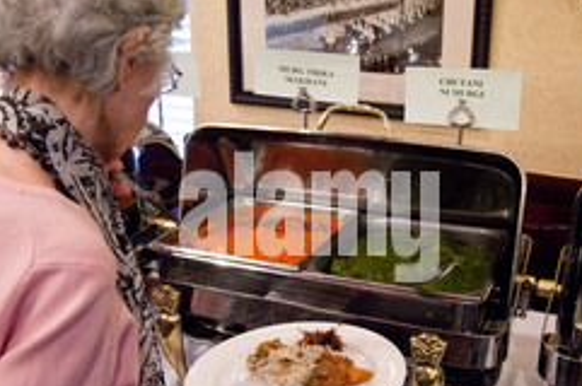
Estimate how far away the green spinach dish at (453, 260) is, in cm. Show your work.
Endpoints: (332, 256), (488, 282)
Physical size ≈ 32.2 cm
Size in the image = √((488 − 332)² + (282 − 256)²) = 158 px
Focal length ≈ 720 px
Depth = focal length × physical size / size in the image = 720 × 32.2 / 158 = 146.7 cm
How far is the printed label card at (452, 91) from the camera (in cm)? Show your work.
Endpoints: (404, 96), (521, 101)
Physical size ≈ 23.4 cm
Size in the image = √((521 − 404)² + (101 − 96)²) = 117 px
Depth = focal length × physical size / size in the image = 720 × 23.4 / 117 = 144.0 cm
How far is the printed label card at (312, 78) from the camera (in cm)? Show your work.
Endpoints: (253, 72), (360, 81)
Physical size ≈ 23.6 cm
Size in the image = √((360 − 253)² + (81 − 72)²) = 107 px
Depth = focal length × physical size / size in the image = 720 × 23.6 / 107 = 158.8 cm
